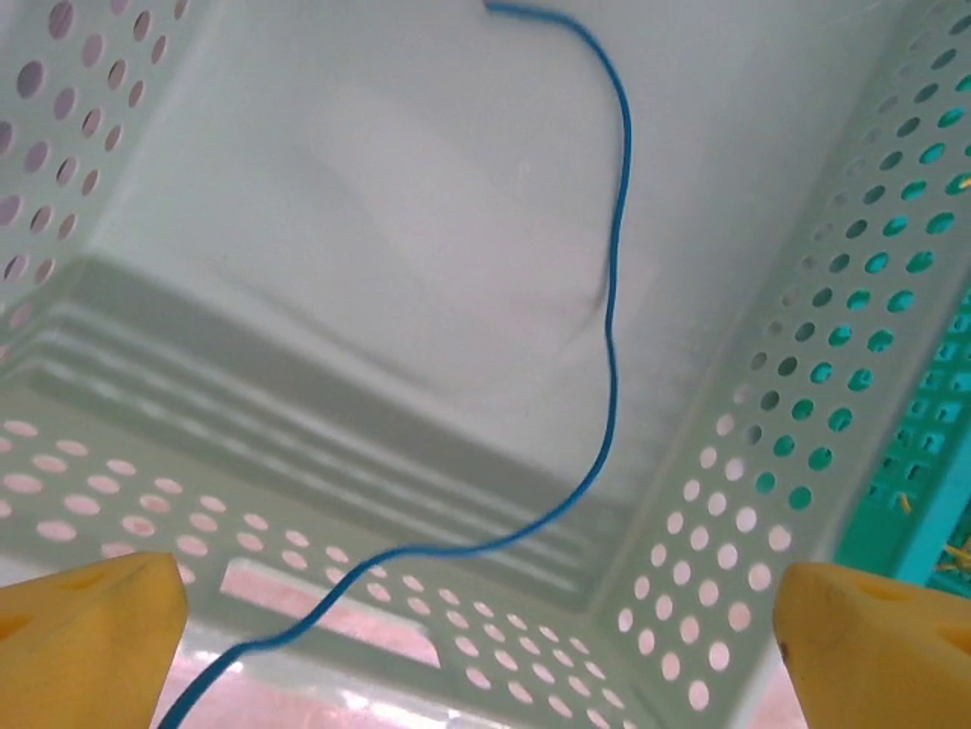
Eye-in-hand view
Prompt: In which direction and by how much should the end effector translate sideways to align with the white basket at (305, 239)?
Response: About 6 centimeters to the left, I think.

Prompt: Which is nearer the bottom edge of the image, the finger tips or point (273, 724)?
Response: Point (273, 724) is closer to the bottom edge than the finger tips.

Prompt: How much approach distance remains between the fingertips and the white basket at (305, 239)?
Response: 14 centimeters or so.

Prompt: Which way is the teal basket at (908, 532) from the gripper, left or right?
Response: Should be right.

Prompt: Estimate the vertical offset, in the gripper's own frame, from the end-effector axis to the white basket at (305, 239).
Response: Move the gripper 2 centimeters up.

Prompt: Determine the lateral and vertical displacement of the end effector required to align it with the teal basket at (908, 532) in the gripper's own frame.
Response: Go 12 centimeters to the right and 4 centimeters down.

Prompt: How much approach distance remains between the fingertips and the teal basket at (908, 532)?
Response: Around 6 centimeters forward.

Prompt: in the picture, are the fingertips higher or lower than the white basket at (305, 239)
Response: In the picture, the fingertips appear lower than the white basket at (305, 239).

